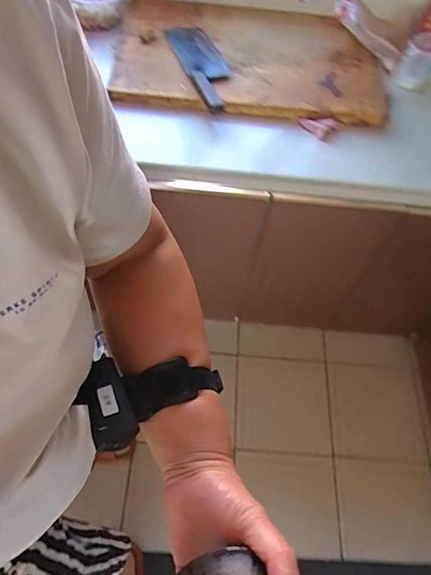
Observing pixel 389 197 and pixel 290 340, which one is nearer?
pixel 389 197

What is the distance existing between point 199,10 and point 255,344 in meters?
0.98

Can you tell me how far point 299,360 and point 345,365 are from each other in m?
0.15

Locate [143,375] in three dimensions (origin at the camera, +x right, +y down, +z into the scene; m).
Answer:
(-0.060, 0.072, 0.348)

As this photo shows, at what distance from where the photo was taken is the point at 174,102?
2.816 ft

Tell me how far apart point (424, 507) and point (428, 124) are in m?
1.03

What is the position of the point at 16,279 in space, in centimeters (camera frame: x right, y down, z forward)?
(-10.2, -0.4, 21.7)

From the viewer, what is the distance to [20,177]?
0.669 feet

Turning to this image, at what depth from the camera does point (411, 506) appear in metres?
1.21

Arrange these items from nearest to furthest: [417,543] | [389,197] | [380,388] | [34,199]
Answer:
[34,199] < [389,197] < [417,543] < [380,388]

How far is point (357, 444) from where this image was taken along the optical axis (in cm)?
129.0

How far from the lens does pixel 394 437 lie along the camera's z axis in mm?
1301

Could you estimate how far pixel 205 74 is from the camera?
0.89 meters

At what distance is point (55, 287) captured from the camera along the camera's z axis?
9.29 inches

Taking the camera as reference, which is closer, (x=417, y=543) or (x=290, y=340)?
(x=417, y=543)

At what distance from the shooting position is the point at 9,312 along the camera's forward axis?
223 millimetres

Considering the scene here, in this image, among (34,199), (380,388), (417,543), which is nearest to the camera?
(34,199)

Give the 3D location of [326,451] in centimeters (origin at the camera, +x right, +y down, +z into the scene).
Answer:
(33.9, 50.1, 129.1)

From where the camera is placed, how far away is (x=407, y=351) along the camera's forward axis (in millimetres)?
1435

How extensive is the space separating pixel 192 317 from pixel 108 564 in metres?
0.75

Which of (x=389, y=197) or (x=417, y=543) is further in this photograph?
(x=417, y=543)

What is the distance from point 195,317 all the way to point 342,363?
3.802ft

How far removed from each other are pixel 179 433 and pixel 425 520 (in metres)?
1.19
